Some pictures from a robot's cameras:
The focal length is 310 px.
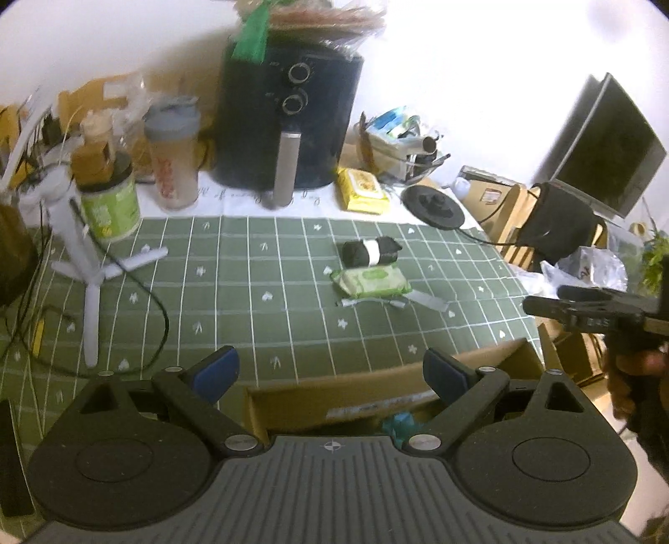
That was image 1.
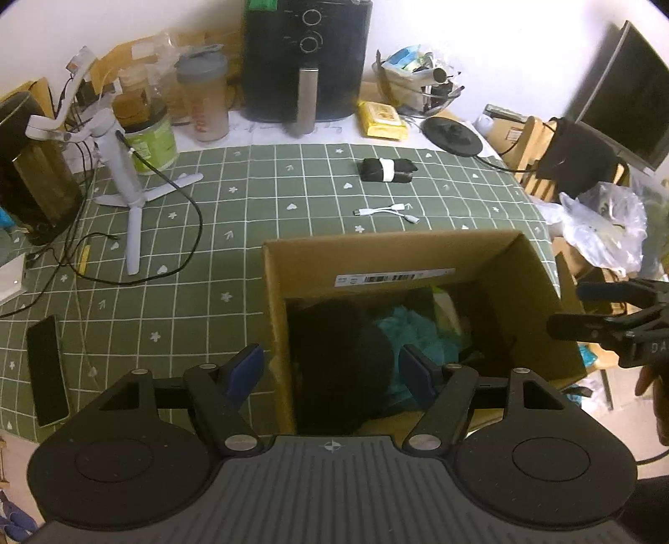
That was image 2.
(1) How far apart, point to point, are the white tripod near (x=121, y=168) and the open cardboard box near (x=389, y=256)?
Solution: The vector from the white tripod near (x=121, y=168) to the open cardboard box near (x=389, y=256) has a length of 37.5 cm.
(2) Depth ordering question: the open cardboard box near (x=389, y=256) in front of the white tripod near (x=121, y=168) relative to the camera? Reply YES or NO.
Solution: YES
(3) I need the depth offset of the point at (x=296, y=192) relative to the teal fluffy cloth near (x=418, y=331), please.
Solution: From the viewpoint, the point at (x=296, y=192) is farther than the teal fluffy cloth near (x=418, y=331) by approximately 21.1 cm.
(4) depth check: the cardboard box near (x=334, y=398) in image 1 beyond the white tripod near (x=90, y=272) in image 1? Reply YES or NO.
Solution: NO
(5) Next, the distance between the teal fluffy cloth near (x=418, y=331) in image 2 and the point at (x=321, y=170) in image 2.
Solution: Between the teal fluffy cloth near (x=418, y=331) in image 2 and the point at (x=321, y=170) in image 2, the distance is 35.6 cm.
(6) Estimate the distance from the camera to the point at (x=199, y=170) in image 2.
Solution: The range from the camera to the point at (x=199, y=170) in image 2 is 50.0 cm.
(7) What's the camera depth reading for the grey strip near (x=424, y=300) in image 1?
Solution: The z-distance from the camera to the grey strip near (x=424, y=300) in image 1 is 49.0 cm.
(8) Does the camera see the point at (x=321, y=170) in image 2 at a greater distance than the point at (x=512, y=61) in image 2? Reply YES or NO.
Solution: NO
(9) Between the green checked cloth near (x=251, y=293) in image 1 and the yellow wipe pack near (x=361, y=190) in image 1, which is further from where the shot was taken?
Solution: Of the yellow wipe pack near (x=361, y=190) in image 1 and the green checked cloth near (x=251, y=293) in image 1, the one with the larger depth is the yellow wipe pack.
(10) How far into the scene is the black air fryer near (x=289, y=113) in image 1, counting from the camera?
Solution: The range from the camera to the black air fryer near (x=289, y=113) in image 1 is 43.7 cm.
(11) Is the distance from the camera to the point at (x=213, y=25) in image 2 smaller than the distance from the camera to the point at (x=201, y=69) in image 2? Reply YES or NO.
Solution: NO
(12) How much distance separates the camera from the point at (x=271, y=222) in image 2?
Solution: The z-distance from the camera to the point at (x=271, y=222) in image 2 is 45.4 cm.
